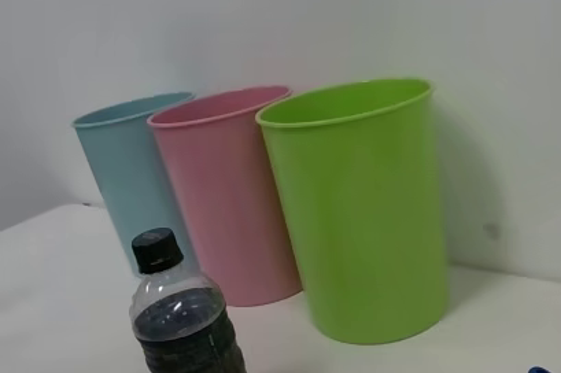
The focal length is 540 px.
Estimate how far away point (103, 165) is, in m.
0.673
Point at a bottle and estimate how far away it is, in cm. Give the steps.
Pixel: (184, 329)
Endpoints: (146, 361), (232, 327)
Apparent size = √((232 − 146)² + (361 − 327)²) = 92 px
Real size ≈ 6.5 cm
Depth = focal length × real size / apparent size = 540 × 6.5 / 92 = 38.2 cm
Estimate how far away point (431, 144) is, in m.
0.479
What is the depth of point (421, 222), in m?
0.487
